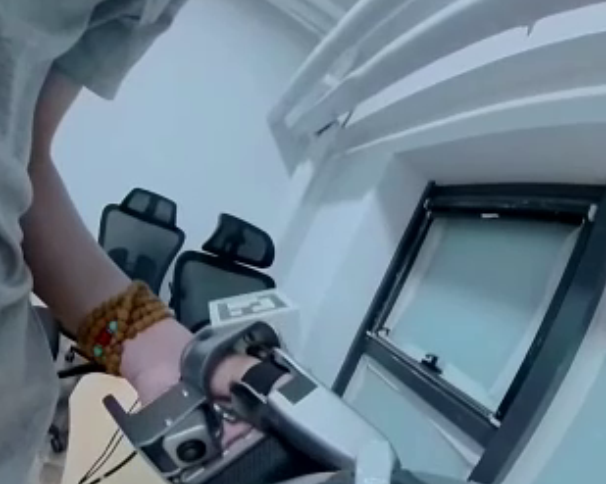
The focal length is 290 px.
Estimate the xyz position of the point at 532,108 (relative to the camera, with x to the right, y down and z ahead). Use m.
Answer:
(0.657, -0.456, 0.742)

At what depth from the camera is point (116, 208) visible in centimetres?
170.9

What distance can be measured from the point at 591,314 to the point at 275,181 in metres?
2.060

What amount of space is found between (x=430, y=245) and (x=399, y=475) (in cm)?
143.5

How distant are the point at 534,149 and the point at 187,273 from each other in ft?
4.166

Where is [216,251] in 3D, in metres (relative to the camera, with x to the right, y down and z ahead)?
(-0.346, 0.032, 1.223)

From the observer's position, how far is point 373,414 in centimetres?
118.2

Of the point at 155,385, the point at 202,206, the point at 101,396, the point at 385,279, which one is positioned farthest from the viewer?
the point at 202,206

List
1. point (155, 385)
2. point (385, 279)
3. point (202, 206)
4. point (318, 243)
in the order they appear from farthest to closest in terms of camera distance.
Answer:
point (202, 206), point (318, 243), point (385, 279), point (155, 385)

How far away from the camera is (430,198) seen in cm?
143.8

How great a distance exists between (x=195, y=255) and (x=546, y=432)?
1335 millimetres

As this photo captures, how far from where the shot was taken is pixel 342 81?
142.4 cm

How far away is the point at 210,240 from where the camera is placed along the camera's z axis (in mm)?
1181

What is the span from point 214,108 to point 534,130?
6.486 feet

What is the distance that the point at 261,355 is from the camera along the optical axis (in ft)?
0.618

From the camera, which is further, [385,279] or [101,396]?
[385,279]

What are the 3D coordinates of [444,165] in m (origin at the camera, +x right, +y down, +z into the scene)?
(0.599, -0.363, 1.235)

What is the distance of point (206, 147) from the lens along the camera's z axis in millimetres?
2126

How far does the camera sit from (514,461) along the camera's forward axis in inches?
21.55

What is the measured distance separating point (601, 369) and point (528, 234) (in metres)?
0.562

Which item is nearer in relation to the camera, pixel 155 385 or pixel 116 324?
pixel 155 385

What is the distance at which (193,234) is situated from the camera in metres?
2.129

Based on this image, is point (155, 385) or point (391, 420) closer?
point (155, 385)
